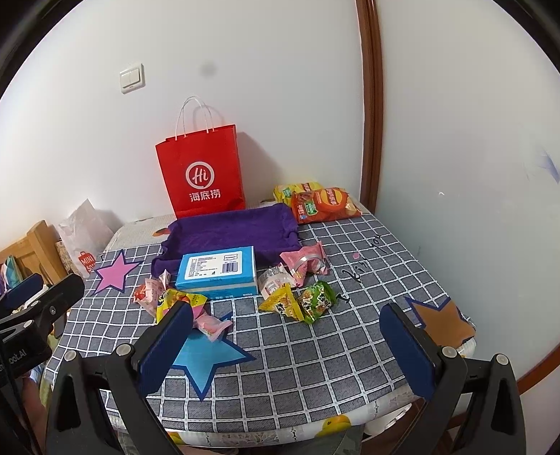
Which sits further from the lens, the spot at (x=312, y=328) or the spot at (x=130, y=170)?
I think the spot at (x=130, y=170).
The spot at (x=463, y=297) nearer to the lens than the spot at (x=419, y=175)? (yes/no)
Yes
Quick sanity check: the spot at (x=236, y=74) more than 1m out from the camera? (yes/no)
No
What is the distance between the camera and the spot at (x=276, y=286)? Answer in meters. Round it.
0.41m or so.
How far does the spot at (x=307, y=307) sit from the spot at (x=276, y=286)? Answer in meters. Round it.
Around 0.08m, point to point.
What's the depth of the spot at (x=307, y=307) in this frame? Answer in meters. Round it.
Somewhere near 0.35m.
